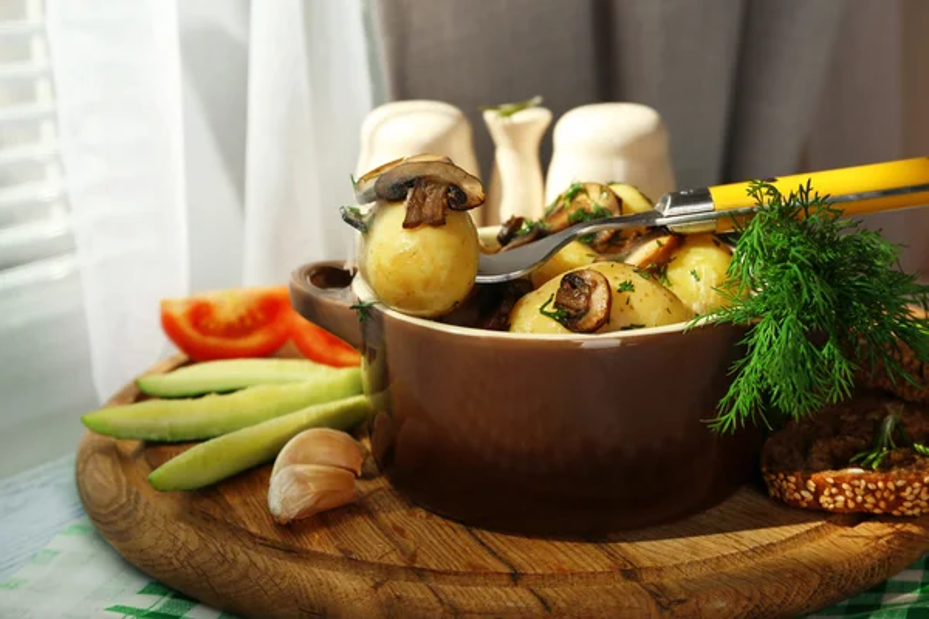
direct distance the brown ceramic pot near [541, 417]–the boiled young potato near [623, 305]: 4 cm.
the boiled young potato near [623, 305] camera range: 50 cm.
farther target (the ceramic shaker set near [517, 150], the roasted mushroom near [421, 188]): The ceramic shaker set.
